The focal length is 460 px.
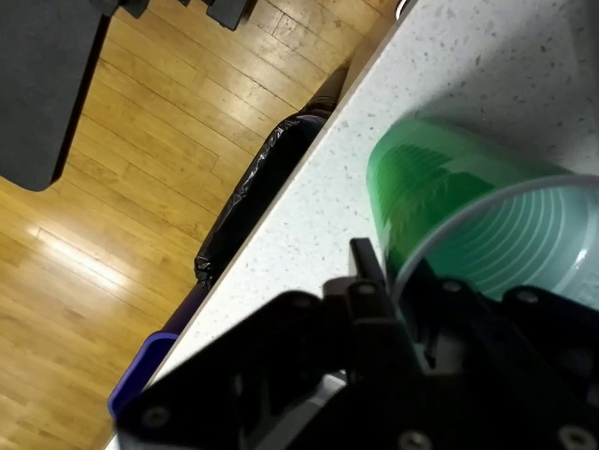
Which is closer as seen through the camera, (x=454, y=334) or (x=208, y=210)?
(x=454, y=334)

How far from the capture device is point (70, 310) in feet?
5.20

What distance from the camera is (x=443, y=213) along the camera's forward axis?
0.421 ft

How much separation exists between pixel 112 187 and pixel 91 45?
42.12 inches

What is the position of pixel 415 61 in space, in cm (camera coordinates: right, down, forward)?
(5.6, -7.9, 22.2)

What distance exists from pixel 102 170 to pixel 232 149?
1.279 ft

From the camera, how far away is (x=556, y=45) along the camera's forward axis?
20.7 centimetres

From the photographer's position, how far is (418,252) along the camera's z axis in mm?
132

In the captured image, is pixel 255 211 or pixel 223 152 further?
pixel 223 152

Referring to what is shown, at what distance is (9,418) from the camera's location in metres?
2.01

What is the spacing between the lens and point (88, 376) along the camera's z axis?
5.772ft

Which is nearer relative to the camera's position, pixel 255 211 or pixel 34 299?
pixel 255 211

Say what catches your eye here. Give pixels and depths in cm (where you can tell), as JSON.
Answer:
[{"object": "green cup", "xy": [427, 168], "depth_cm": 15.8}, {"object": "black-lined bin", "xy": [264, 193]}]

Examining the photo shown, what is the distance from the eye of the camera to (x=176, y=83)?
1104 millimetres

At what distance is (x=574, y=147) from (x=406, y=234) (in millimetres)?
143

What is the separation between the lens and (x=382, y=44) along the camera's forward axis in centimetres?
23.3

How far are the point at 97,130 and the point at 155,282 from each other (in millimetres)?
500

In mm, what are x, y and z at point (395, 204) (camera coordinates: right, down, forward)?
(34, -7, 160)
